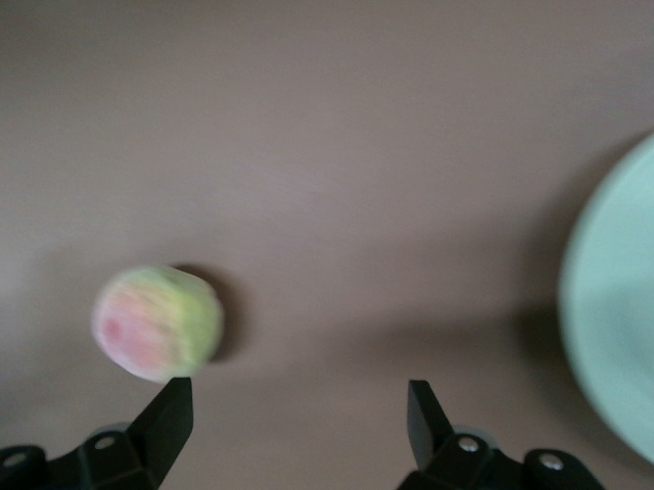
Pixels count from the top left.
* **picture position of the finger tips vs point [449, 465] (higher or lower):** higher
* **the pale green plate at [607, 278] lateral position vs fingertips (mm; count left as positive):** -176
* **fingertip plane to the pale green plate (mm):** 70
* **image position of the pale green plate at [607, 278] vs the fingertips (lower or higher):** higher
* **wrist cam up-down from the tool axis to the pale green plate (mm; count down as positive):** -33
